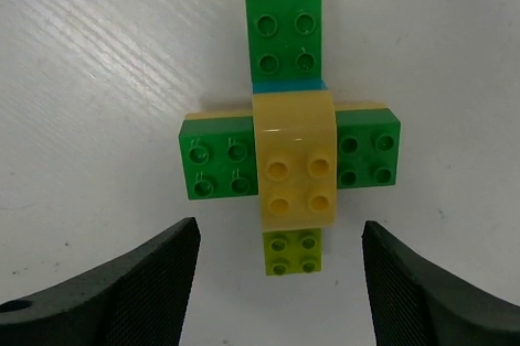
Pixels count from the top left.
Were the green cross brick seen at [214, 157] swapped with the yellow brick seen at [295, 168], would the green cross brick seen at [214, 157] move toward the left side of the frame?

no

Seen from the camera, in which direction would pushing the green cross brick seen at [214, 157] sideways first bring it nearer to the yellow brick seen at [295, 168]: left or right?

right

